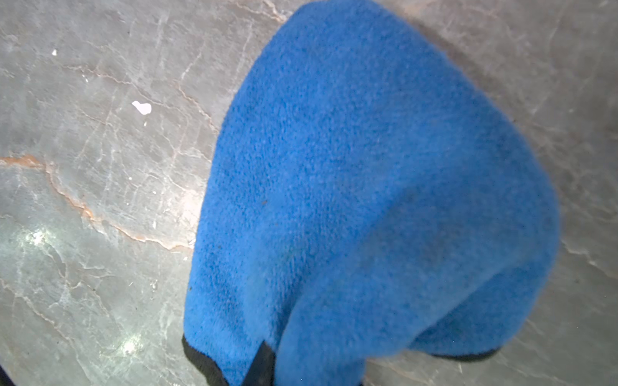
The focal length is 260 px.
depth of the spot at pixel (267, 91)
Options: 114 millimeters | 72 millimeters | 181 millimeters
114 millimeters
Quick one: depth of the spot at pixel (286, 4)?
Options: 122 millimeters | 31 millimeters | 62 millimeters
122 millimeters
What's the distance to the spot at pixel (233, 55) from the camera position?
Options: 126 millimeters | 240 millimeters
126 millimeters
